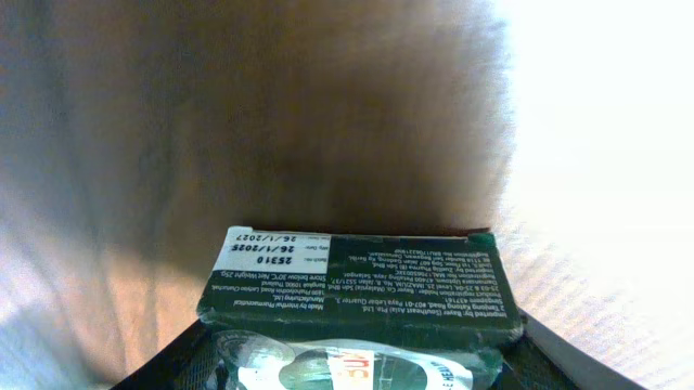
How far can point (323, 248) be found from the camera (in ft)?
0.258

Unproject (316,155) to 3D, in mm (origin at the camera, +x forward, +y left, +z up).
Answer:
(70, 6, 8)

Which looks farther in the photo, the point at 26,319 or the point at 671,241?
the point at 26,319

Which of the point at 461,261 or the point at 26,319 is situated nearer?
the point at 461,261

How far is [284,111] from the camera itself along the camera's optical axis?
0.065 metres

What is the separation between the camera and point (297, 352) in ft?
0.225

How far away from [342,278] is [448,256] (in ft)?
0.078

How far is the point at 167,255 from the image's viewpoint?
0.098 m

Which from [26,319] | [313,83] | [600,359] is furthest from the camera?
[26,319]

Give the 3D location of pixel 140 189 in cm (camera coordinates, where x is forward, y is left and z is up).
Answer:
(8.2, 4.8, 0.1)

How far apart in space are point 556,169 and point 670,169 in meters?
0.020

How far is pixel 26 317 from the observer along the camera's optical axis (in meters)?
0.135

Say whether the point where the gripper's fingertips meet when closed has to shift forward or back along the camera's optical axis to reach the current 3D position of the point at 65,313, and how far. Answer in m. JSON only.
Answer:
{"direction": "forward", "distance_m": 0.035}

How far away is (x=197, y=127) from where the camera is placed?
2.72 inches

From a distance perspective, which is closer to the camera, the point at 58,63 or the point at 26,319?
the point at 58,63

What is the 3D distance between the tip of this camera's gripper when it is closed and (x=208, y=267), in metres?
0.041

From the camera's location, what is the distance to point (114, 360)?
15.5cm

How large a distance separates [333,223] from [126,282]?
75mm

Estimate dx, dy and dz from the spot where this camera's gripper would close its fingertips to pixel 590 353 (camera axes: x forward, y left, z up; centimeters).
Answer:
(1.4, -7.8, -1.5)

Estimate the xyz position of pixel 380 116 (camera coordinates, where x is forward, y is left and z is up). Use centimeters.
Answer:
(6.3, -0.7, 1.4)

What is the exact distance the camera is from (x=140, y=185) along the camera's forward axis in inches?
3.20

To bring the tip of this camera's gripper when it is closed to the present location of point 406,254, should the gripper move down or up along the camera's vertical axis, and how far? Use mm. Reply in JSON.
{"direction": "up", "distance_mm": 22}

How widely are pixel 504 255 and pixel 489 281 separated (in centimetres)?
1.6

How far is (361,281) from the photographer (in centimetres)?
7.2

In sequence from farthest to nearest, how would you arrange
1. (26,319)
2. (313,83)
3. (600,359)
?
(26,319)
(600,359)
(313,83)

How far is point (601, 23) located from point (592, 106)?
14mm
